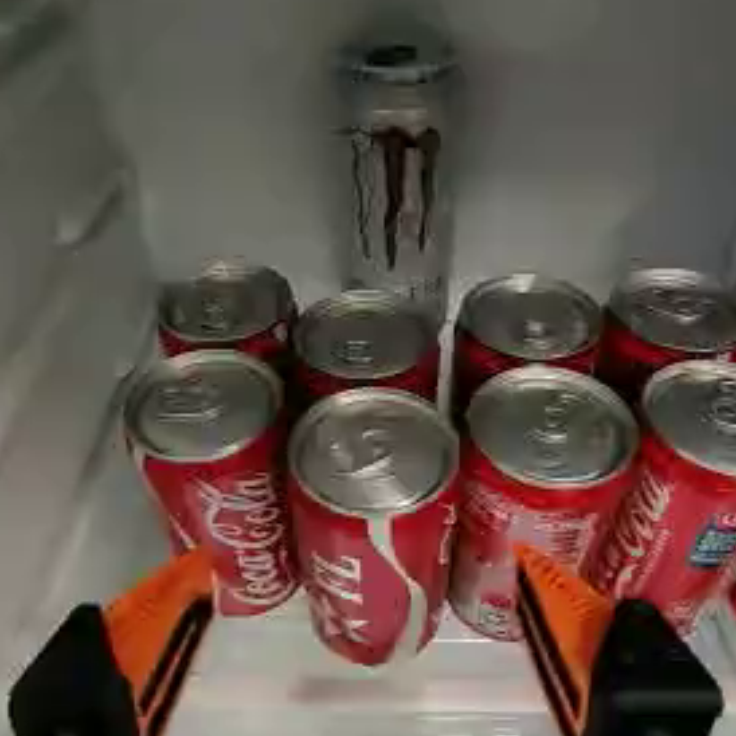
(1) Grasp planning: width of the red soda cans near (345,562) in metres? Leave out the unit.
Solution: 0.050
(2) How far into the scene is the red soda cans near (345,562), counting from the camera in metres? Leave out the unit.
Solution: 0.200
